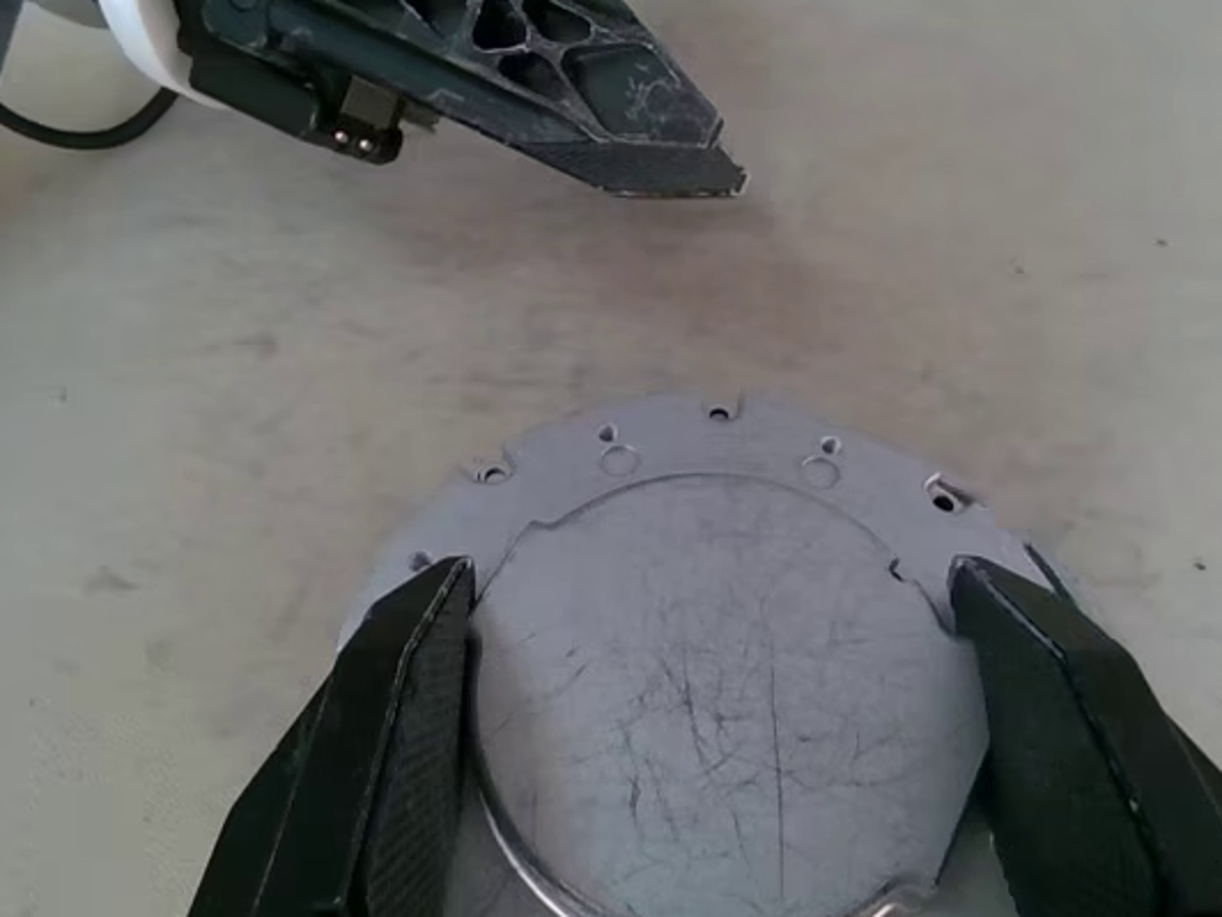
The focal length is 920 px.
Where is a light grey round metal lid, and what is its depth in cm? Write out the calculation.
Pixel: (731, 709)
Opposite edges: (386, 558), (969, 781)
Size in the image = sqrt((969 - 386)**2 + (781 - 558)**2) = 624 px
Real size ~ 6.9 cm
Depth = focal length * real size / size in the image = 920 * 6.9 / 624 = 10.2 cm
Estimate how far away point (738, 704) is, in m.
0.10
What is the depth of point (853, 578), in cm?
10.3
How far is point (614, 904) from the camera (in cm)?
8.7
